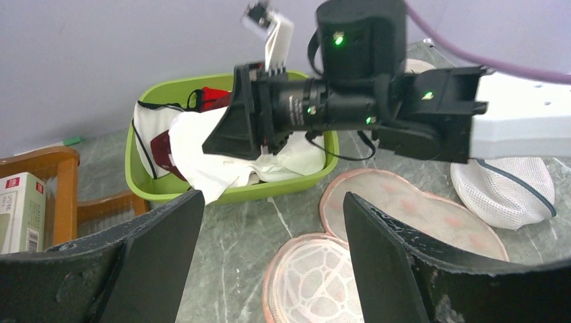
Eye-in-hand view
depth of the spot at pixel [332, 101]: 278 millimeters.
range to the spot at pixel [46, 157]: 365 millimeters.
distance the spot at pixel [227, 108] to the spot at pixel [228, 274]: 268 millimeters.
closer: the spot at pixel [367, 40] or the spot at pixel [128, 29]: The spot at pixel [367, 40].
